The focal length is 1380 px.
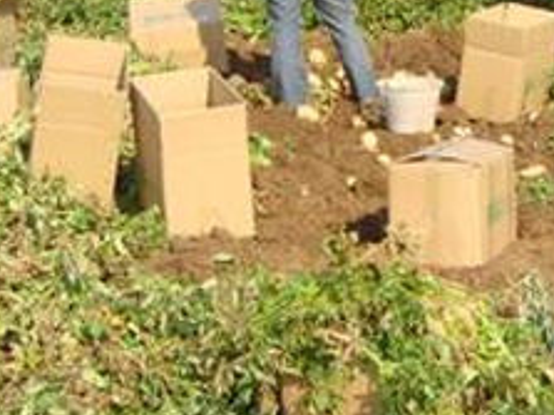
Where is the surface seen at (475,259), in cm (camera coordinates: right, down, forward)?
(73, 19, 512)

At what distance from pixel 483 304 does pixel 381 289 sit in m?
0.44

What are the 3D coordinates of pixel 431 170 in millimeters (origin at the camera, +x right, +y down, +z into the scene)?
(557, -135, 4987)

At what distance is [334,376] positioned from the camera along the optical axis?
12.2 ft

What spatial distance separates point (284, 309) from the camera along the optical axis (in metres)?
3.84

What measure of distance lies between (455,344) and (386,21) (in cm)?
497

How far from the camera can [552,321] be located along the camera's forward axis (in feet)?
14.2

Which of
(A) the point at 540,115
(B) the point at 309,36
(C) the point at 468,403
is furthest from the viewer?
(B) the point at 309,36

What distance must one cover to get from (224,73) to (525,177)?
186 cm

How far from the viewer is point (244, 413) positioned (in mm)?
3957

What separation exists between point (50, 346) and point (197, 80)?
1753mm

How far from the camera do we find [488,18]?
6.78 metres

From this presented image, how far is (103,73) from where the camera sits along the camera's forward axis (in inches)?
226

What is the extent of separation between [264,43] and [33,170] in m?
3.18

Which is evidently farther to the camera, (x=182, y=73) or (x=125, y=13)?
(x=125, y=13)

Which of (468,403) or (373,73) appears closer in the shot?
(468,403)

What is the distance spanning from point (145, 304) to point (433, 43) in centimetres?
434

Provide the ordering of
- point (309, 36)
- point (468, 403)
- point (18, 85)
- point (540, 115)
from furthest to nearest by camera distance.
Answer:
1. point (309, 36)
2. point (540, 115)
3. point (18, 85)
4. point (468, 403)

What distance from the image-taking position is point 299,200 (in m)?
5.84

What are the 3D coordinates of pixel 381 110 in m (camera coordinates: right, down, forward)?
(0.51, -0.48, 6.76)

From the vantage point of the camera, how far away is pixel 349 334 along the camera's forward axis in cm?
374

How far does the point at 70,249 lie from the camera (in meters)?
4.57

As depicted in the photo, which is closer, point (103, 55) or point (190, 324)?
point (190, 324)
